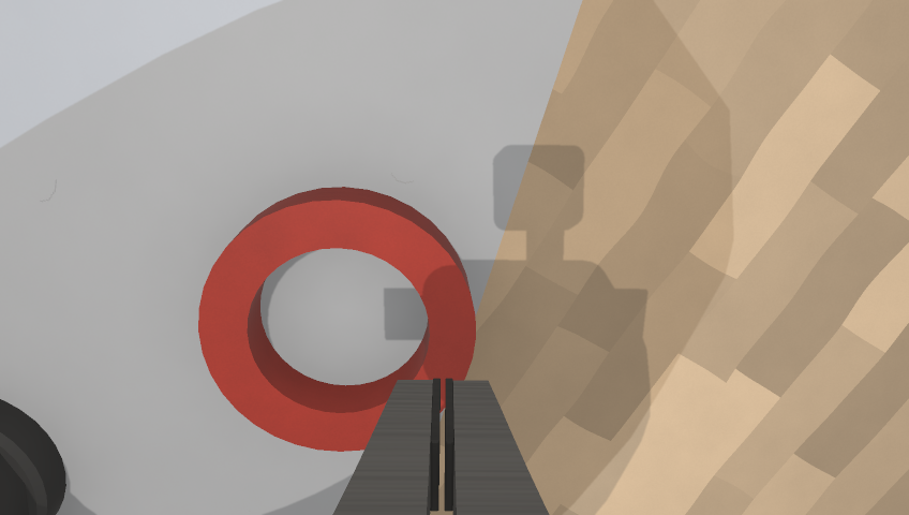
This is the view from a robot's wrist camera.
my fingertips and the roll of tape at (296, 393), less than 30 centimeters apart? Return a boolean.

True

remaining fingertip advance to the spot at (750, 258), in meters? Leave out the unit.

0.188

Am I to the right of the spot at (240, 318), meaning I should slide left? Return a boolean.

True

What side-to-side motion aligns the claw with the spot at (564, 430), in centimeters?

right 5.9

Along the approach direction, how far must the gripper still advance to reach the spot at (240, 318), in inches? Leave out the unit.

6.0

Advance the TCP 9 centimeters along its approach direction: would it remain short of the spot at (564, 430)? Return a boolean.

True

